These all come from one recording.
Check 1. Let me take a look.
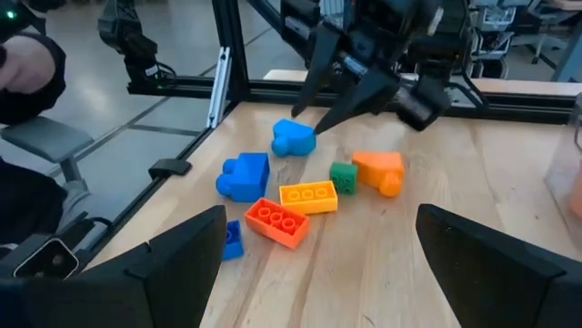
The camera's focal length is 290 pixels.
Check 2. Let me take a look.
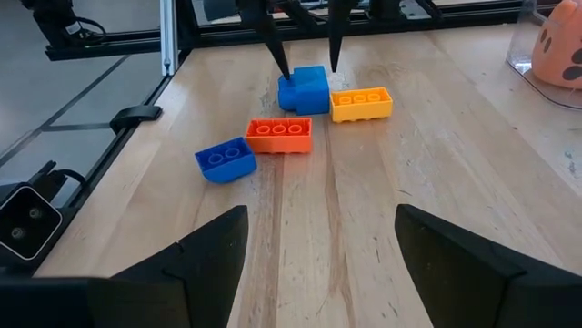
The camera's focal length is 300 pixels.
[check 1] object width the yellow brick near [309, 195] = 1.5 inches
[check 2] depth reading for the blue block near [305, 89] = 13.0 inches
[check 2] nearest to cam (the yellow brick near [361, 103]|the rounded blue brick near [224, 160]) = The rounded blue brick
